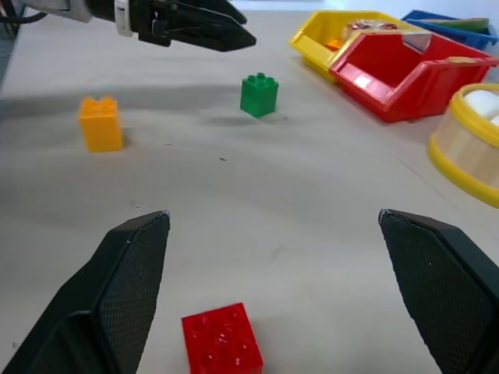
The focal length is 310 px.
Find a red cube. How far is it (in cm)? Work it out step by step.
Position in the image: (221, 342)
Edge pixels: (186, 349), (254, 337)
Apparent size = √((254 − 186)² + (349 − 337)²) = 69 px
Real size ≈ 3.0 cm
Distance from the camera = focal length × real size / apparent size = 310 × 3.0 / 69 = 13.5 cm
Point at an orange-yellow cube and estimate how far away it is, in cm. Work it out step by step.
Position in the image: (99, 120)
Edge pixels: (96, 100), (104, 151)
Apparent size = √((104 − 96)² + (151 − 100)²) = 52 px
Real size ≈ 4.6 cm
Distance from the camera = focal length × real size / apparent size = 310 × 4.6 / 52 = 27.4 cm
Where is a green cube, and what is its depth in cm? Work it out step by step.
Position in the image: (259, 93)
Edge pixels: (256, 117), (261, 73)
Apparent size = √((261 − 256)² + (117 − 73)²) = 44 px
Real size ≈ 5.0 cm
Distance from the camera = focal length × real size / apparent size = 310 × 5.0 / 44 = 35.2 cm
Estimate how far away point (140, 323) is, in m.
0.073
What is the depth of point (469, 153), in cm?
30.0
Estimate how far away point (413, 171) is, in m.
0.317
